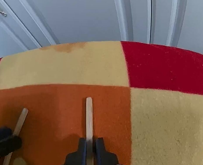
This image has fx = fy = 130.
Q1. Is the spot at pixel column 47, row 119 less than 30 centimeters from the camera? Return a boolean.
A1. true

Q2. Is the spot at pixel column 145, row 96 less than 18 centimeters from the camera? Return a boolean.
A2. true

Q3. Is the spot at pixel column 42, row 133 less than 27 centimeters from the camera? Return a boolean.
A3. true

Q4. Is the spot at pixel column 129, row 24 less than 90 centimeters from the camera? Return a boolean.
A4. true

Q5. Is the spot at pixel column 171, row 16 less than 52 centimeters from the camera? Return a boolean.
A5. true

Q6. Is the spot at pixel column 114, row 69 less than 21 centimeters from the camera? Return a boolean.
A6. true

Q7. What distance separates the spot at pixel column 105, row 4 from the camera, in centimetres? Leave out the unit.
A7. 35.0

